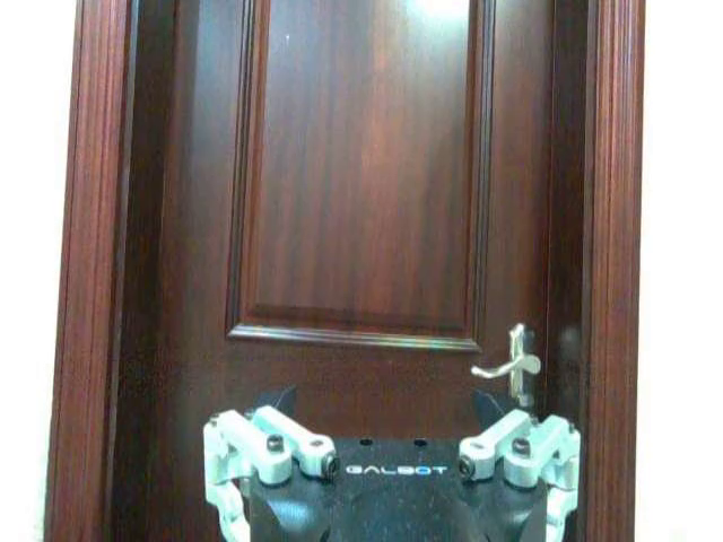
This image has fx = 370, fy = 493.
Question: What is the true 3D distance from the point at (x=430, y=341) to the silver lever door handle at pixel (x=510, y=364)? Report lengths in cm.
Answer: 13.0

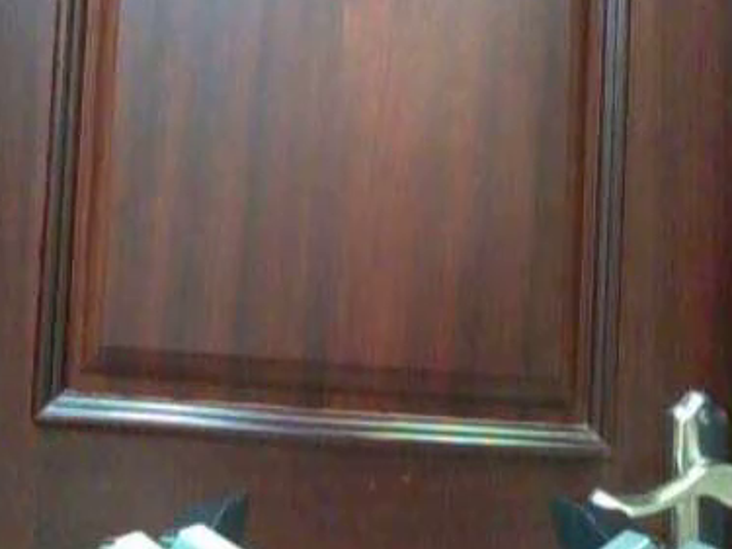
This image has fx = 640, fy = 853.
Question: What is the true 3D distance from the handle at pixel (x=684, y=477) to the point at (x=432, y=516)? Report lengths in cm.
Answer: 18.3

